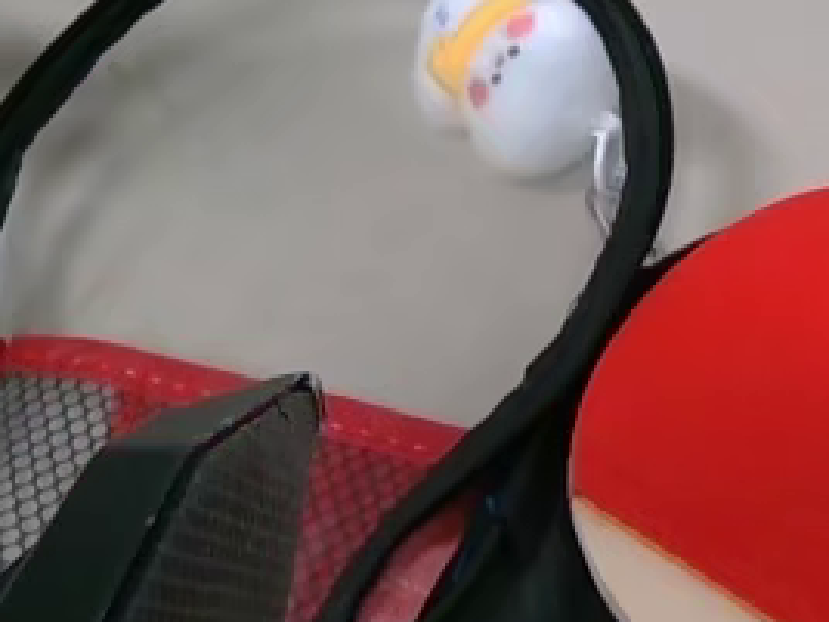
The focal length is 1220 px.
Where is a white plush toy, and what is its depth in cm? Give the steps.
Location: (515, 69)
Edge pixels: (427, 13), (599, 128)
Apparent span = √((599 − 427)² + (128 − 13)²) = 207 px
Actual span ≈ 5.7 cm
Distance = focal length × actual span ÷ apparent span = 1220 × 5.7 ÷ 207 = 33.6 cm
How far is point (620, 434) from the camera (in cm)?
25.3
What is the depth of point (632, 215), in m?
0.29
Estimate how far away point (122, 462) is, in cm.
7.8
